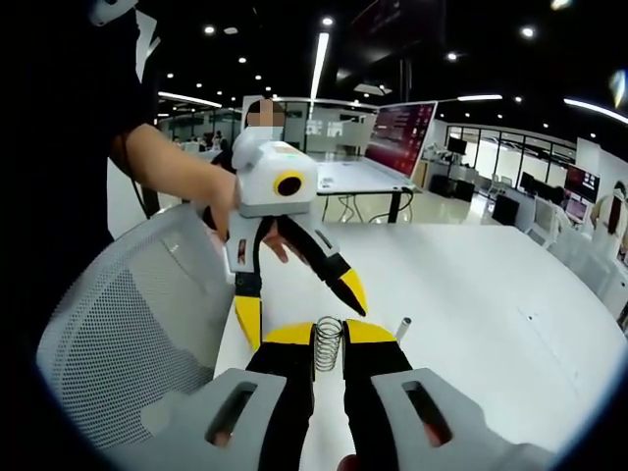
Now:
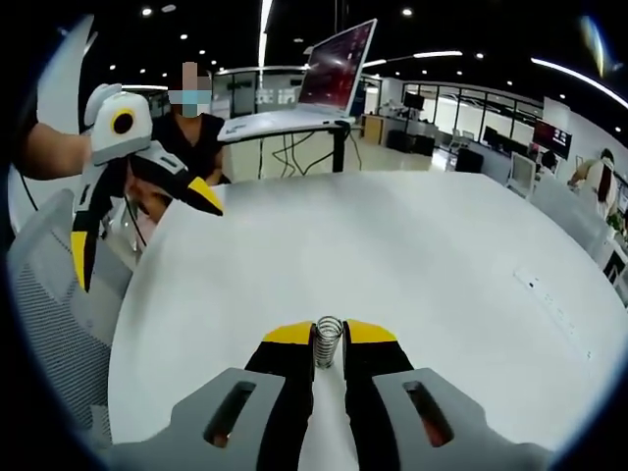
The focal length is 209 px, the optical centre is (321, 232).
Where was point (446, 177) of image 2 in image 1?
[482, 229]
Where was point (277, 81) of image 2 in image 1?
[326, 114]
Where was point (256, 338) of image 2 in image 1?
hidden
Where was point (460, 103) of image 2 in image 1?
[500, 146]
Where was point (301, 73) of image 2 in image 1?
[351, 109]
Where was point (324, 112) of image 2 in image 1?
[390, 175]
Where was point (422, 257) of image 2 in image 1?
[453, 293]
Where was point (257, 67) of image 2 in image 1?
[309, 98]
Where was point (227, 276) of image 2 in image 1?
[327, 293]
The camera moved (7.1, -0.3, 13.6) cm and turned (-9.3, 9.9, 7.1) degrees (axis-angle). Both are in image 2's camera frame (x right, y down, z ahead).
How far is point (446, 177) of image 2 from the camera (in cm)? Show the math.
In image 1: (482, 229)
Lens distortion: too large to triangulate
Depth by eye ≈ 61.2 cm
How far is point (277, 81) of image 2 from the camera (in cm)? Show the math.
In image 1: (326, 114)
Lens distortion: too large to triangulate
Depth by eye ≈ 433.3 cm
